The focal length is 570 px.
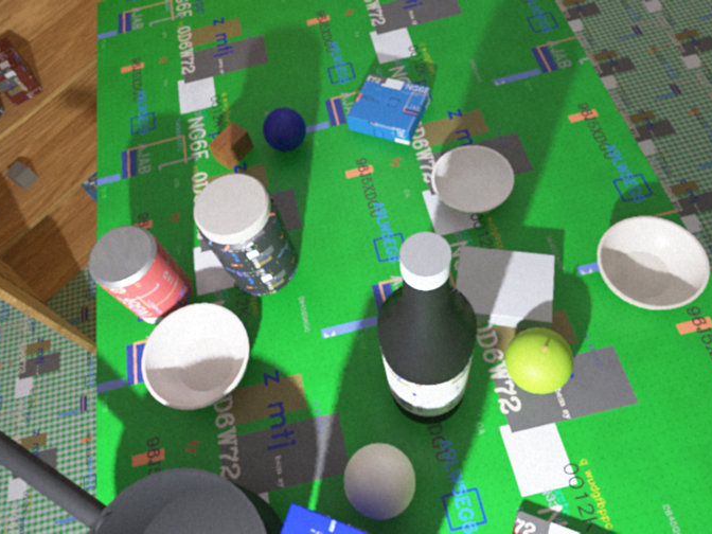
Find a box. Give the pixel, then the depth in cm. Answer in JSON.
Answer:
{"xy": [508, 286], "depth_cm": 61.3}

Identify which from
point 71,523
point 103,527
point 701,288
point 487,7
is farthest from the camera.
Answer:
point 71,523

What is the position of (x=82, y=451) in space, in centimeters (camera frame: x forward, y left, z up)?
(141.1, 68.2, -46.0)

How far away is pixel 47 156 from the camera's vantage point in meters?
1.53

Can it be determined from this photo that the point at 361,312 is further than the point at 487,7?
No

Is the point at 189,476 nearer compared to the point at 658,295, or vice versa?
the point at 189,476

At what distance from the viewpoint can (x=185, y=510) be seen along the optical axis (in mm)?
569

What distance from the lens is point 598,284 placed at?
630 millimetres

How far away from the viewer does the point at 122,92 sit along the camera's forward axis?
0.85 metres

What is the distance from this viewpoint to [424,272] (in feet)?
1.08

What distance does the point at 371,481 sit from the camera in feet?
1.65

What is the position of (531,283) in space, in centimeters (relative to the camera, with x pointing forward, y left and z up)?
(61.1, -18.7, -1.8)

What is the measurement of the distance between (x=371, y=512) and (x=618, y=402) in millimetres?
270

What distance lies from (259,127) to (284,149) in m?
0.08

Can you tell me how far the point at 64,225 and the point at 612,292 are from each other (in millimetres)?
1608

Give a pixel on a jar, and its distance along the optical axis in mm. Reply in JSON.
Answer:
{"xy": [246, 233], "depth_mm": 552}

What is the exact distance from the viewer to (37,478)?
497 mm

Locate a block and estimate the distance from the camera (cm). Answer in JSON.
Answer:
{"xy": [231, 145], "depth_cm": 73.6}

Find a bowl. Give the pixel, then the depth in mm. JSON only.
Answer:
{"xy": [473, 179], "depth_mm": 705}

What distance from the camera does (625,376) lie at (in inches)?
22.95

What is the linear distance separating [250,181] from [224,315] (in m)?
0.16
